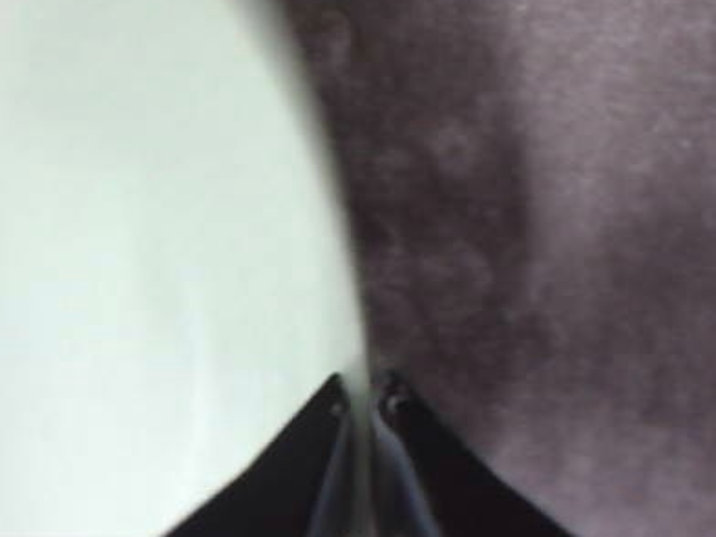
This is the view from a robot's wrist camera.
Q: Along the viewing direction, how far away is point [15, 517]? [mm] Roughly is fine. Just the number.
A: 173
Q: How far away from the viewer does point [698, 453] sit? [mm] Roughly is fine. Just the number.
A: 131
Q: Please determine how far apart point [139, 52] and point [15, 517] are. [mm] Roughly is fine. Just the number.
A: 99
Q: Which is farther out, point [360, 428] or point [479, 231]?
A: point [479, 231]
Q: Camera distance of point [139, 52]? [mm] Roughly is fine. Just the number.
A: 157
